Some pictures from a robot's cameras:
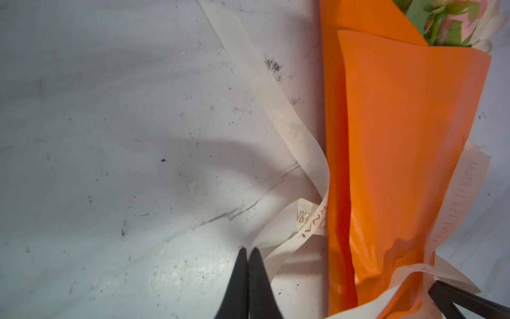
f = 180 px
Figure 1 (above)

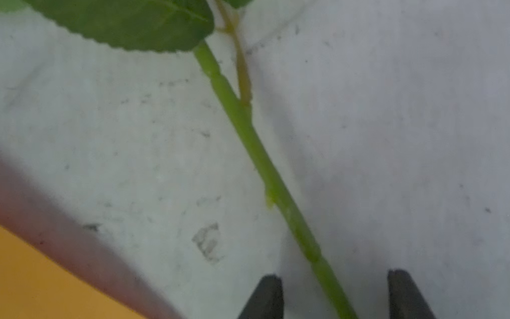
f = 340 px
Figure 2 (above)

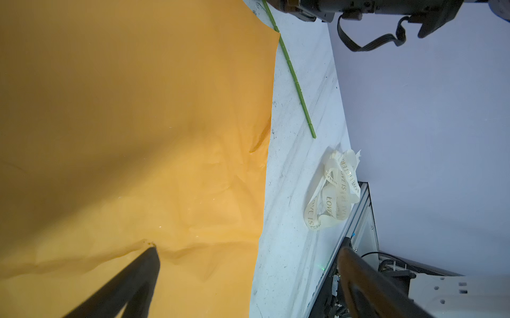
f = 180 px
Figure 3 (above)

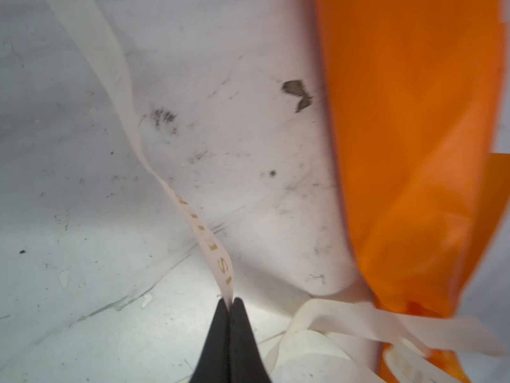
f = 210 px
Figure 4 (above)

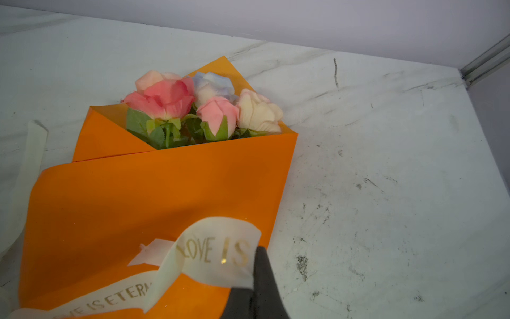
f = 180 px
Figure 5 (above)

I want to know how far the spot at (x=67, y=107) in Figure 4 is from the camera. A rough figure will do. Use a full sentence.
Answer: From where the picture was taken, the spot at (x=67, y=107) in Figure 4 is about 13 cm away.
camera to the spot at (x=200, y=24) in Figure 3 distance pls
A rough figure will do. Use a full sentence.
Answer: The range from the camera to the spot at (x=200, y=24) in Figure 3 is 18 cm.
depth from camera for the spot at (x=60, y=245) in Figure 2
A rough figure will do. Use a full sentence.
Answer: The distance between the lens and the spot at (x=60, y=245) in Figure 2 is 13 cm.
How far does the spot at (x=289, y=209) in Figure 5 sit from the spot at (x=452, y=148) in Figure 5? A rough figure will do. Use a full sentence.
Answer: The estimated distance from the spot at (x=289, y=209) in Figure 5 to the spot at (x=452, y=148) in Figure 5 is 32 cm.
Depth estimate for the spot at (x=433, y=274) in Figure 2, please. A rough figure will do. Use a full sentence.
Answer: The spot at (x=433, y=274) in Figure 2 has a depth from the camera of 9 cm.
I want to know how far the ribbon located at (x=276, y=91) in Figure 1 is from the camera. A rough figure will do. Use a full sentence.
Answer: The camera depth at the ribbon located at (x=276, y=91) in Figure 1 is 17 cm.
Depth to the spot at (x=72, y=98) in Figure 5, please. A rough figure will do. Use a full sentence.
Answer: The spot at (x=72, y=98) in Figure 5 sits 29 cm from the camera.
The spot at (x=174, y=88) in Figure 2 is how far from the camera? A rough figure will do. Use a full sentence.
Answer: The depth of the spot at (x=174, y=88) in Figure 2 is 11 cm.
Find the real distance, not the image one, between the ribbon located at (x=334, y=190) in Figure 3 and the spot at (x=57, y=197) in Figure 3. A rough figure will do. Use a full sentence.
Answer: The 3D distance between the ribbon located at (x=334, y=190) in Figure 3 and the spot at (x=57, y=197) in Figure 3 comes to 37 cm.
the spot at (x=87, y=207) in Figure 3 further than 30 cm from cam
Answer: no
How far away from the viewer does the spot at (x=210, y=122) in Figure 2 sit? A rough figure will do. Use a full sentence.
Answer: Measured from the camera, the spot at (x=210, y=122) in Figure 2 is 11 cm away.
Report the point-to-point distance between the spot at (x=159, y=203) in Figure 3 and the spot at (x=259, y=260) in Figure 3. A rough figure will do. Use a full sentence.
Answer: The distance from the spot at (x=159, y=203) in Figure 3 to the spot at (x=259, y=260) in Figure 3 is 15 cm.
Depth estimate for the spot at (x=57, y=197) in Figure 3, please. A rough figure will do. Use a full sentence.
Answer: The range from the camera to the spot at (x=57, y=197) in Figure 3 is 11 cm.
